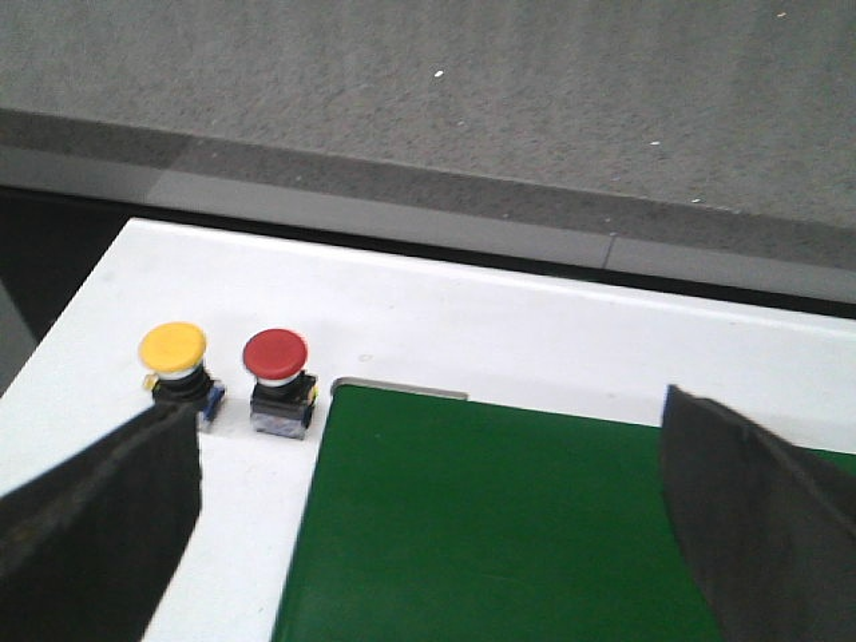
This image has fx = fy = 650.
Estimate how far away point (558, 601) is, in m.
0.308
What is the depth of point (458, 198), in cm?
51.3
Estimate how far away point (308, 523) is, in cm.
32.6
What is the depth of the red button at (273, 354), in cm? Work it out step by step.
Physical size ≈ 3.7 cm
Endpoints: (244, 354), (306, 354)
Size in the image = 306 - 244 = 62 px
Distance = focal length × physical size / size in the image = 650 × 3.7 / 62 = 38.8 cm
